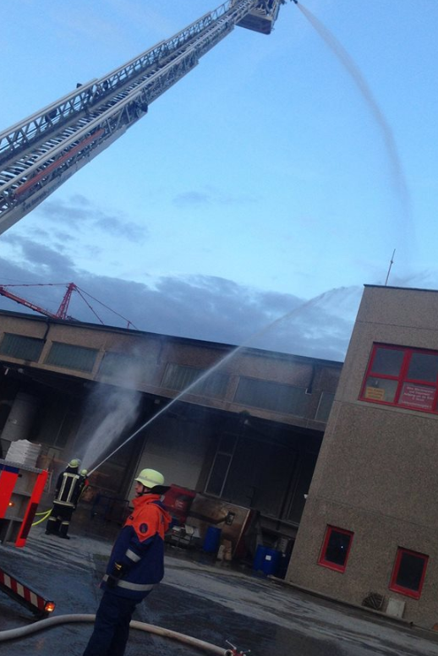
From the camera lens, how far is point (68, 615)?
6.69 metres

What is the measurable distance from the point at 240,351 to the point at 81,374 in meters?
8.03

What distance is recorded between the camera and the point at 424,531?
15.8 m

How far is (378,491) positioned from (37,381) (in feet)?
50.2

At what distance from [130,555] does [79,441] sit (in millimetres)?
23889

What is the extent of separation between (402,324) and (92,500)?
13.7 meters

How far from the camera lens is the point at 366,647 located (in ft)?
33.2

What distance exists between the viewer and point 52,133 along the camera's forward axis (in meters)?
13.1

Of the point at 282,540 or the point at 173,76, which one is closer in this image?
the point at 173,76

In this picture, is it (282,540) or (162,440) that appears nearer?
(282,540)

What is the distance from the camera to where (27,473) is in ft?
25.1

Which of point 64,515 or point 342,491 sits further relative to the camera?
point 342,491

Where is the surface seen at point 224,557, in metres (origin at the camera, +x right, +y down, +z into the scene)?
(0.16, 6.64, 19.15)

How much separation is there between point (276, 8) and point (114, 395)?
15670 millimetres

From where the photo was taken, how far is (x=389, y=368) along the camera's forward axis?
17.8m

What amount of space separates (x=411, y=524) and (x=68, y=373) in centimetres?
1788

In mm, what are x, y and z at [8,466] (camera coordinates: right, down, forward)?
(-2288, 1501, 7186)

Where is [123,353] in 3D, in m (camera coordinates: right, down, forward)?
(-4.08, 1.11, 28.45)

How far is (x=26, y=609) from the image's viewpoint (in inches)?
281

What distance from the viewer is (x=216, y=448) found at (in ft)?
83.2

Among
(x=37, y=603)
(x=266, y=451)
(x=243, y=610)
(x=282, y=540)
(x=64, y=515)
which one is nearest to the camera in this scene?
(x=37, y=603)

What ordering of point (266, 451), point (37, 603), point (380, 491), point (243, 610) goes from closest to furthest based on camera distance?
point (37, 603)
point (243, 610)
point (380, 491)
point (266, 451)

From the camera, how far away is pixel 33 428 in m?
29.5
